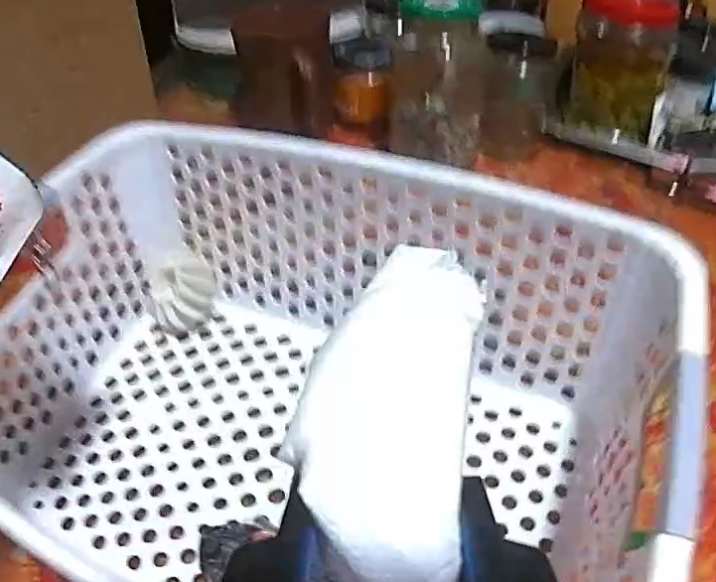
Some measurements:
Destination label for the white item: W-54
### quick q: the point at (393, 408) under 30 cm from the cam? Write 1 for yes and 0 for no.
1

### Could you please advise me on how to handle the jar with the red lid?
Please hold it firmly around its body and keep it upright, rather than lifting it by the lid.

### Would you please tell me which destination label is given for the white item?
The destination label given for the white item is W-54.

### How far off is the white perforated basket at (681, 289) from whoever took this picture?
That's 21 cm.

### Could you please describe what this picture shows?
A gripper is holding a white, wrapped-looking item over a white perforated basket that has a pale ridged object in one corner, with several jars and containers standing behind it on an orange patterned surface.

